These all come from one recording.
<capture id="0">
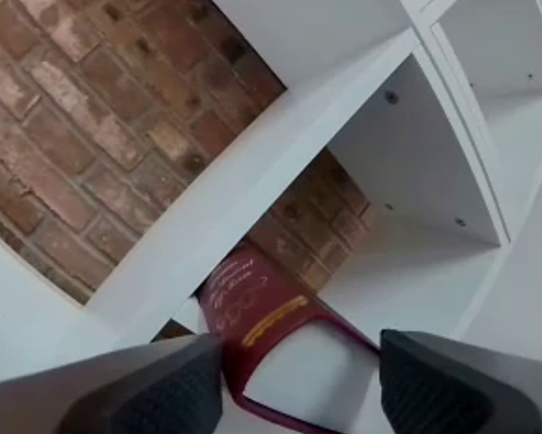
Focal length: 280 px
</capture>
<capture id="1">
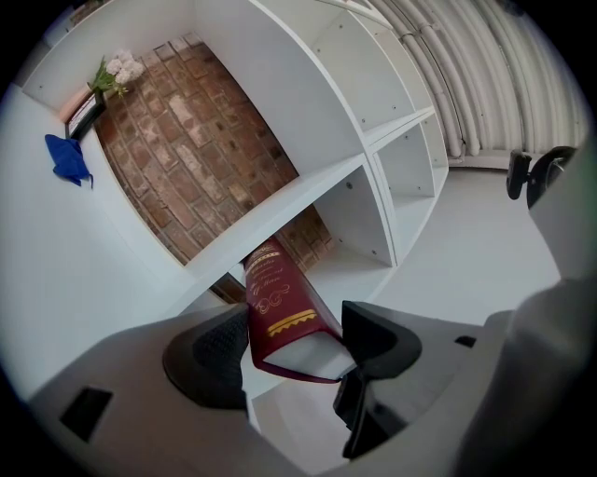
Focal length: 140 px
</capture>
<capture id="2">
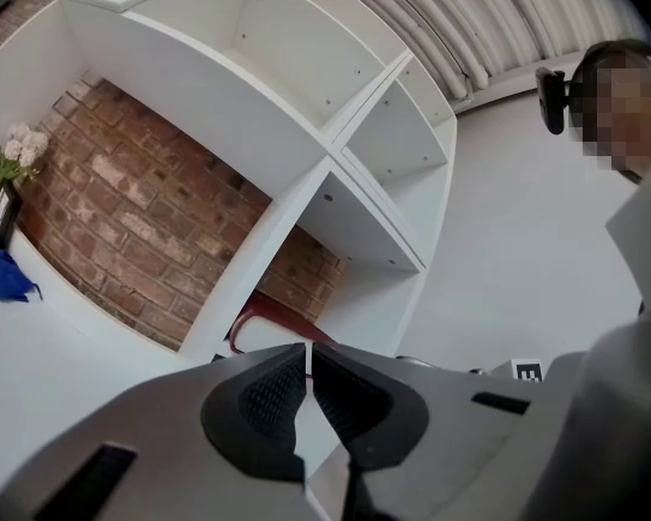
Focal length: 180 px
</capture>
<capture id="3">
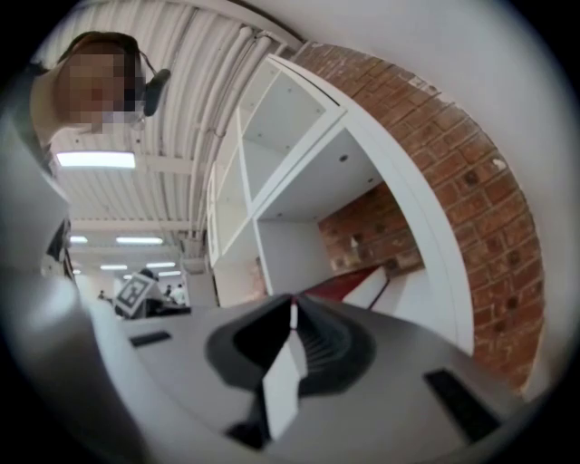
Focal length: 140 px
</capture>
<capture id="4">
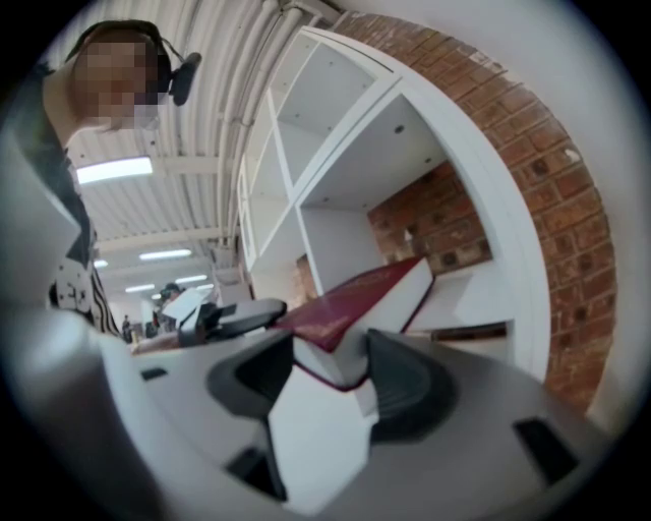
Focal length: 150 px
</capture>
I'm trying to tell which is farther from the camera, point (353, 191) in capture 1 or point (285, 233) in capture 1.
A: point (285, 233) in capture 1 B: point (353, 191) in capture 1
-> A
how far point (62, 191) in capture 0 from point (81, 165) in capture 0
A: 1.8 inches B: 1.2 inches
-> A
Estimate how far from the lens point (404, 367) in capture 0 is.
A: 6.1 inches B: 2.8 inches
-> B
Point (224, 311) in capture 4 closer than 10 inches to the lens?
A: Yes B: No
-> A
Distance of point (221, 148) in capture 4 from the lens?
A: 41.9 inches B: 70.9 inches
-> A
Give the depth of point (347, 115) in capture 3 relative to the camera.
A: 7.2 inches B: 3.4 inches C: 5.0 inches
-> C
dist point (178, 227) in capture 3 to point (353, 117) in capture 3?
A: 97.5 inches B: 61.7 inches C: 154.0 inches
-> C
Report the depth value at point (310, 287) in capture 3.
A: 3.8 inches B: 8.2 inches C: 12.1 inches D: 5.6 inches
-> C
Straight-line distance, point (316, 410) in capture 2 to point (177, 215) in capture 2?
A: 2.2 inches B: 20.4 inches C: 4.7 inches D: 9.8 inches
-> B
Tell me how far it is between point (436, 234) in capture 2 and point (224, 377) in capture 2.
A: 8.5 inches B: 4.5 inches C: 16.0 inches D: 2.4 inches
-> C
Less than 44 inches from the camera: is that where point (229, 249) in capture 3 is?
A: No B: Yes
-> B
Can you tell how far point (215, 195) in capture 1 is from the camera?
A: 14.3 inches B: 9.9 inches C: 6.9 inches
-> A
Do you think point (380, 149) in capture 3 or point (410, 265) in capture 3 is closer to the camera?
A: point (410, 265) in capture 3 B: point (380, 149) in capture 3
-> B
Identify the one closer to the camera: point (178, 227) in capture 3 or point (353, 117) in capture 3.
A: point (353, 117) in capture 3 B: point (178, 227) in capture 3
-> A
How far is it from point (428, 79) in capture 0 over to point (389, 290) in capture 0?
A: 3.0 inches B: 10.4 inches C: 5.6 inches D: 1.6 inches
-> B
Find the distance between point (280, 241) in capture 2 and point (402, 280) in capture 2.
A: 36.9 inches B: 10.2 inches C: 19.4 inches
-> B
